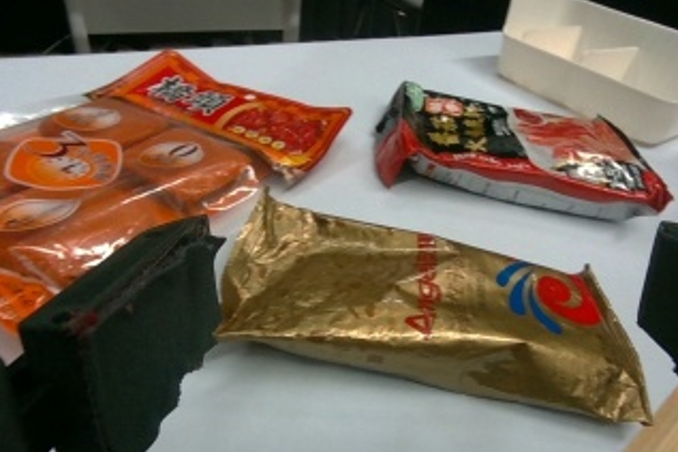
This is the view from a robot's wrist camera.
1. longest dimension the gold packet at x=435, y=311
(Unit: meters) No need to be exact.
0.19 m
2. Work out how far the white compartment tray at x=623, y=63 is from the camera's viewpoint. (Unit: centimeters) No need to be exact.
55 cm
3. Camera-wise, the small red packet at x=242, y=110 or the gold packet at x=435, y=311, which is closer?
The gold packet
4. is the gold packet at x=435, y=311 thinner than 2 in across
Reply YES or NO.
NO
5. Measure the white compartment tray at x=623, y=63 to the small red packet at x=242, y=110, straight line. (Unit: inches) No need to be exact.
18 in
